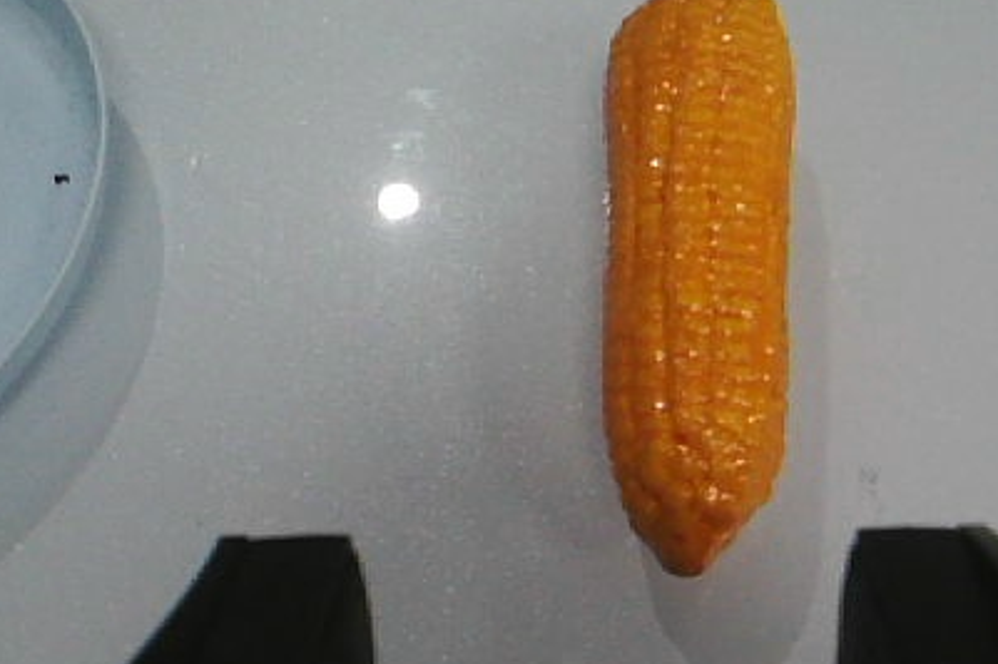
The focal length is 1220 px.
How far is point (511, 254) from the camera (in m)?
0.300
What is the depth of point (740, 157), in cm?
25.9
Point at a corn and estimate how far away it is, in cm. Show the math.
Location: (700, 60)
Edge pixels: (608, 279), (785, 279)
Apparent size = 785 - 608 = 177 px
Real size ~ 3.6 cm
Depth = focal length * real size / apparent size = 1220 * 3.6 / 177 = 24.8 cm
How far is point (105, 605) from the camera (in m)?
0.265
